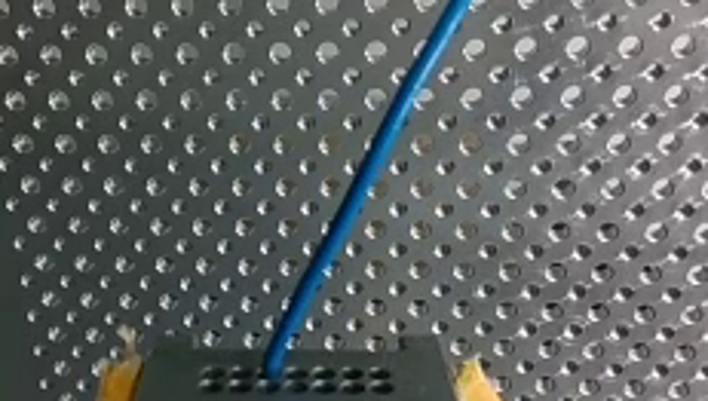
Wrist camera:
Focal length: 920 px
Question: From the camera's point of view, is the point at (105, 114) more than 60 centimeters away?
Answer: No.

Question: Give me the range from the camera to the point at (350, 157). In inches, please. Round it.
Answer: 16

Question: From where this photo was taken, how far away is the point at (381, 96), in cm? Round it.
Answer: 40

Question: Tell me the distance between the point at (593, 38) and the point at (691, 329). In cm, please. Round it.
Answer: 14

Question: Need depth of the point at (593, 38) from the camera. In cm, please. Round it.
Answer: 38

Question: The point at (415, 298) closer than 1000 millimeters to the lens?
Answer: Yes.

